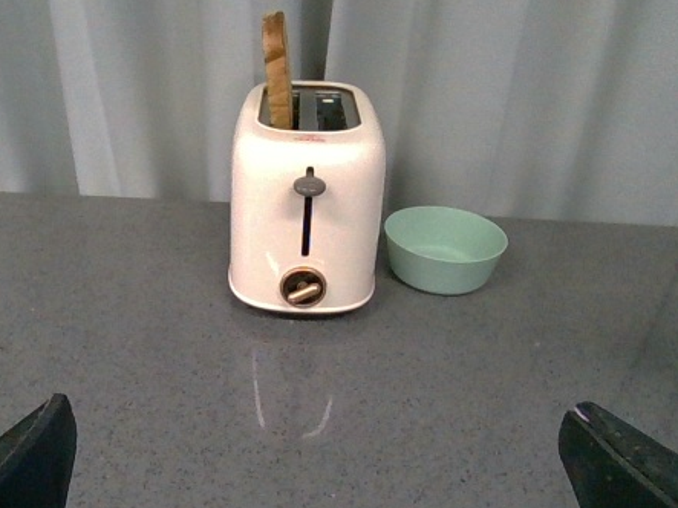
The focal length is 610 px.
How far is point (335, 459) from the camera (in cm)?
41.4
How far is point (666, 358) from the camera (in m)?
0.518
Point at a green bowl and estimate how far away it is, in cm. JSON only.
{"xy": [458, 240], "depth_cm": 65.9}
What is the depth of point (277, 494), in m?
0.388
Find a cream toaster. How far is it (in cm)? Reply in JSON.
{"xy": [308, 182], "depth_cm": 46.0}
